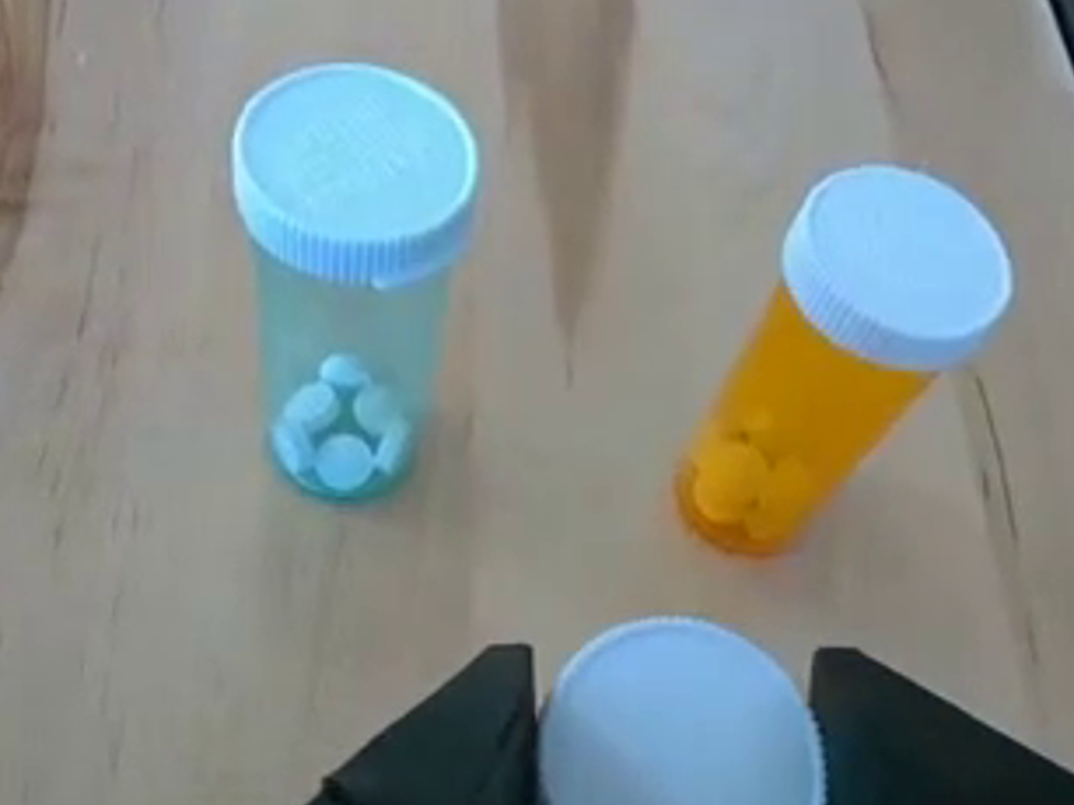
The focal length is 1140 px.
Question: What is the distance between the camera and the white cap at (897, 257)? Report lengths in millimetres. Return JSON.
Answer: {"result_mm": 136}

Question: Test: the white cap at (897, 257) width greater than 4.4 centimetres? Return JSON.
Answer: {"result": false}

